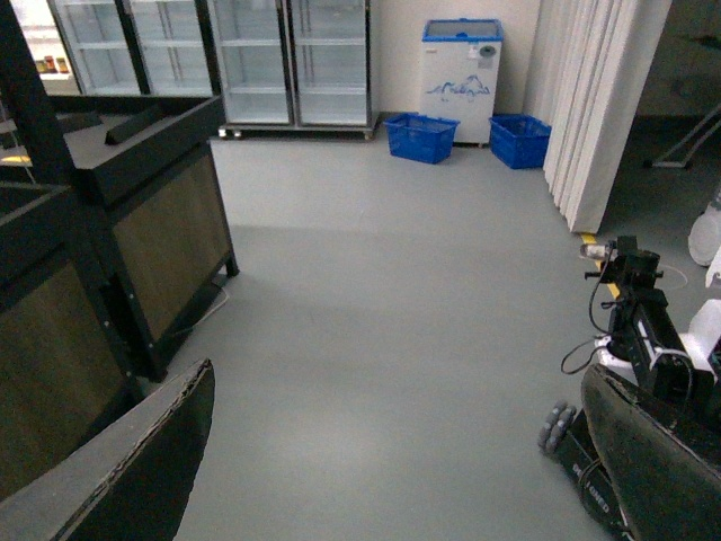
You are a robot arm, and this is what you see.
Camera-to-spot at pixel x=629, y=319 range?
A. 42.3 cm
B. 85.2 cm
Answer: B.
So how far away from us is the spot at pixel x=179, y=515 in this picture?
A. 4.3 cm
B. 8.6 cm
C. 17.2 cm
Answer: B.
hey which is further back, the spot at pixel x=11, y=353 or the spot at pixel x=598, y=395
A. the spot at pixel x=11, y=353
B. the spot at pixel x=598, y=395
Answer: A.
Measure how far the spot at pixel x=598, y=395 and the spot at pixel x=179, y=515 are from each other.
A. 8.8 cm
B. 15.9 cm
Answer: A.
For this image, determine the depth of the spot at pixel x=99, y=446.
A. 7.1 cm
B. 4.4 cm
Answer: A.
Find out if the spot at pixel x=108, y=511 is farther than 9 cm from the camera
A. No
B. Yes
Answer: A.
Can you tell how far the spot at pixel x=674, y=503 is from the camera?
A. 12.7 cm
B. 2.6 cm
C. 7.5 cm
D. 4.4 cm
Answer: C.
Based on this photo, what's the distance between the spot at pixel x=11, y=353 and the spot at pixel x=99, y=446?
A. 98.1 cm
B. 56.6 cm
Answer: A.
